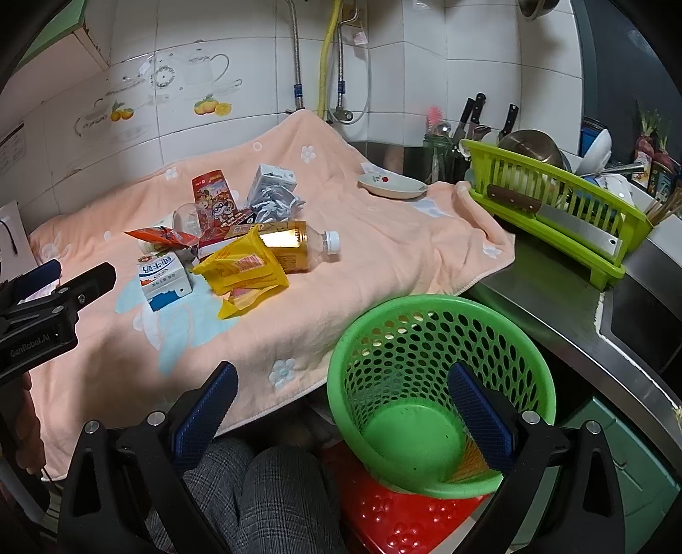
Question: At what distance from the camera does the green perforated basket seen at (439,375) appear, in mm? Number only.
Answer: 413

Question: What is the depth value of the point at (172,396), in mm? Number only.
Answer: 208

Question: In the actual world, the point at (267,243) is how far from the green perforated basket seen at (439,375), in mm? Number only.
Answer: 348

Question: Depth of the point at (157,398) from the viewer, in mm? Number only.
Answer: 201

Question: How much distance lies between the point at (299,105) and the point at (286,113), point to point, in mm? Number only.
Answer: 44

